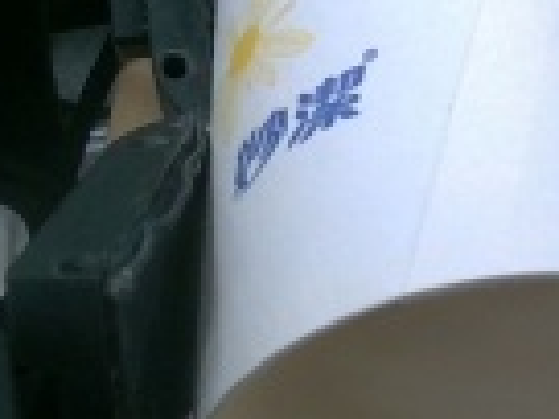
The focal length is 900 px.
Kindly provide the distance between the paper cup at column 495, row 211 and pixel column 207, row 51.
A) 162 mm B) 237 mm C) 111 mm D) 76 mm
-> D) 76 mm
depth from camera for pixel column 224, row 264
A) 108 mm B) 156 mm C) 75 mm D) 225 mm
-> C) 75 mm
From this vantage point, how far off is the paper cup at column 495, row 211?
A) 60 mm B) 27 mm
-> A) 60 mm
Tell me how far into the scene pixel column 207, row 51 sits, measured from the camera.
A) 78 mm B) 128 mm
-> B) 128 mm
dist pixel column 71, row 100 to pixel column 256, row 334?
A) 669 mm B) 374 mm C) 1197 mm
-> B) 374 mm
How far does pixel column 404, row 18 lie from the point of view of this shot?
A) 126 mm B) 72 mm
-> B) 72 mm
Would pixel column 10, row 347 be more than 100 mm from the camera in this shot?
A) Yes B) No
-> B) No
